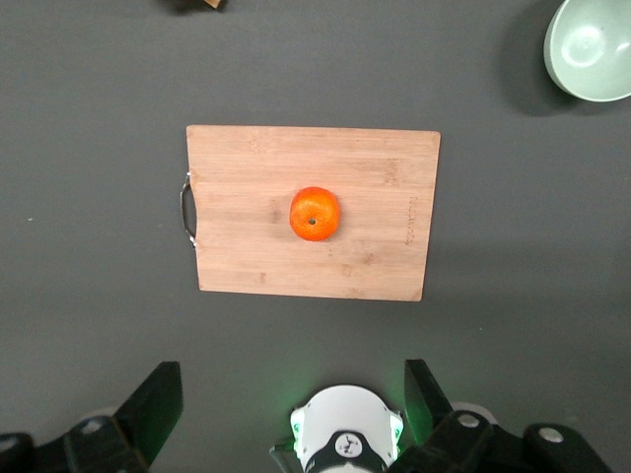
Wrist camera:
<question>How would you describe where the wooden board located at column 248, row 169 is, relative to the fingers, on all three gripper axes? Report lengths in inches.</question>
<answer>left: 3.3, then up: 5.0, then forward: 14.2</answer>
<question>Tell the distance of the fingers tips to the orange. Report lengths in inches. Digits only.</question>
<answer>12.6</answer>
